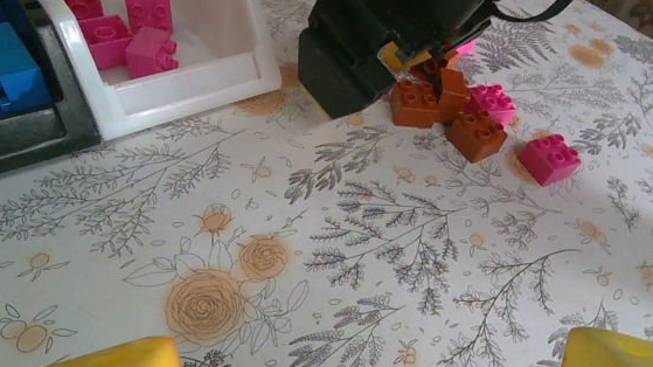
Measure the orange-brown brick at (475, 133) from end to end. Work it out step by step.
True size ≈ 3.8 cm
Edge pixels: (459, 116), (494, 152)
Size in the image = sqrt((494 - 459)^2 + (152 - 116)^2) = 50 px
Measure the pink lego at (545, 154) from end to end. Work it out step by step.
True size ≈ 3.9 cm
Edge pixels: (532, 141), (567, 176)
Size in the image = sqrt((567 - 532)^2 + (176 - 141)^2) = 49 px
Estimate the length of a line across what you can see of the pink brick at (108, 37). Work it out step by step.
True size ≈ 3.6 cm
Edge pixels: (100, 18), (119, 64)
Size in the image = sqrt((119 - 100)^2 + (64 - 18)^2) = 50 px
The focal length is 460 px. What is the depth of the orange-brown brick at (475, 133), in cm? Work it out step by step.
Depth = focal length * true size / size in the image = 460 * 3.8 / 50 = 35.0 cm
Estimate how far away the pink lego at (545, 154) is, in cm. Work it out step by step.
Depth = focal length * true size / size in the image = 460 * 3.9 / 49 = 36.6 cm
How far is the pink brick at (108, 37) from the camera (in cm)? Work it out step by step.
Depth = focal length * true size / size in the image = 460 * 3.6 / 50 = 33.1 cm
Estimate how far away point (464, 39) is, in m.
0.296
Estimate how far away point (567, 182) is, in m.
0.359
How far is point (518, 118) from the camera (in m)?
0.399
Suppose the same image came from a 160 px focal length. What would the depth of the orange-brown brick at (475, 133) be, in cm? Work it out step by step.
Depth = focal length * true size / size in the image = 160 * 3.8 / 50 = 12.2 cm
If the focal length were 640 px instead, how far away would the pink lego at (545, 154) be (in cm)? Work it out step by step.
Depth = focal length * true size / size in the image = 640 * 3.9 / 49 = 50.9 cm
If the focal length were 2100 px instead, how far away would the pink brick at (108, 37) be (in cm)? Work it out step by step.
Depth = focal length * true size / size in the image = 2100 * 3.6 / 50 = 151.2 cm
